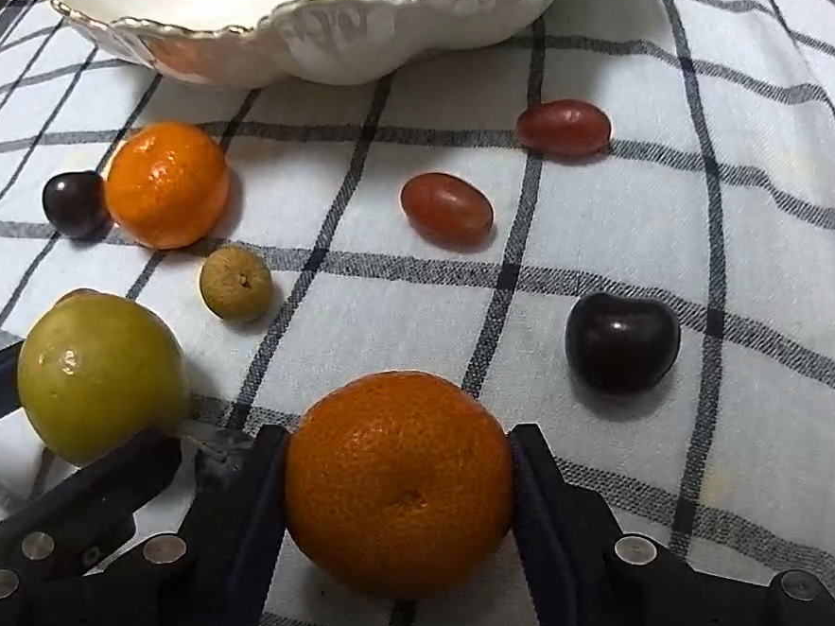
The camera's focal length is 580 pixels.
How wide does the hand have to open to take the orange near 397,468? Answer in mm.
About 42 mm.
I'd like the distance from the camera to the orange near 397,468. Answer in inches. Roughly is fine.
4 in or so.
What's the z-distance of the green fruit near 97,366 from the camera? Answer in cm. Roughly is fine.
12 cm, roughly.
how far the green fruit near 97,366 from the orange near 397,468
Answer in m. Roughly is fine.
They're about 0.08 m apart.
